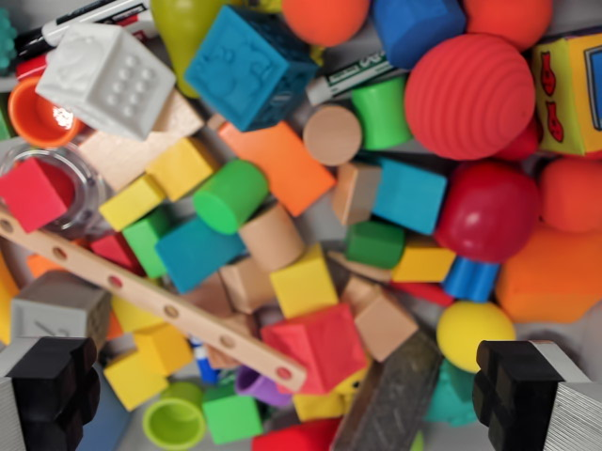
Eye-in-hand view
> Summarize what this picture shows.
A robot gripper's black fingers reach over a cluttered pile of colorful toy blocks, balls, cups, markers and other small objects.
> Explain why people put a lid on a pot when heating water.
A lid traps heat and steam, so the water boils sooner and less energy is wasted.
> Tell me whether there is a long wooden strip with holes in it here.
Yes, there is one.
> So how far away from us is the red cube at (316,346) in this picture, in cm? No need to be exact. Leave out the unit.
36
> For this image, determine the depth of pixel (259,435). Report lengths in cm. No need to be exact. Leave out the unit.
44
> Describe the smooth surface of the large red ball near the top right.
The large red ball near the top right isn't smooth; its surface is covered in ridges.
